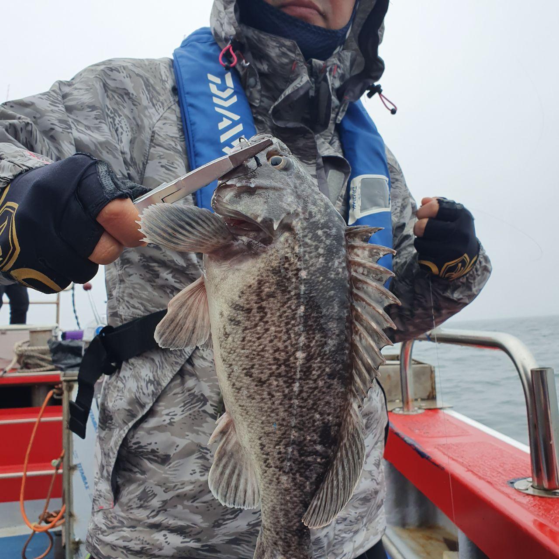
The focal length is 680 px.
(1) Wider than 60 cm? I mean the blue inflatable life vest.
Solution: nope
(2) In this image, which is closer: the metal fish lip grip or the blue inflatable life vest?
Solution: metal fish lip grip
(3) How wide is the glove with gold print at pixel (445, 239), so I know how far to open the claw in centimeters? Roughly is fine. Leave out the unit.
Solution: 9
